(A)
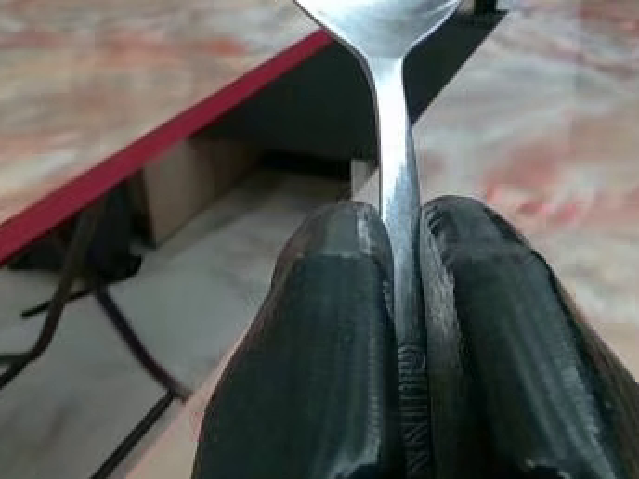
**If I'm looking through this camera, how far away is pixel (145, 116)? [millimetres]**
approximately 490mm

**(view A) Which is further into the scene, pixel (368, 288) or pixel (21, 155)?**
pixel (21, 155)

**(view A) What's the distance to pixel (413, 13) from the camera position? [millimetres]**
approximately 125mm

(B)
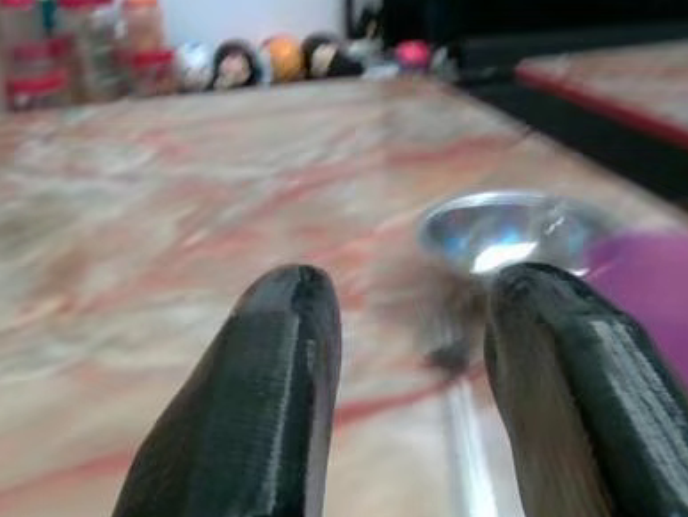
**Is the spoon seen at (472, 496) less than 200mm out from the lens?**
no

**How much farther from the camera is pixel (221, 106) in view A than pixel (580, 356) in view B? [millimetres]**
469mm

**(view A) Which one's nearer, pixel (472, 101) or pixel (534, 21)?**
pixel (472, 101)

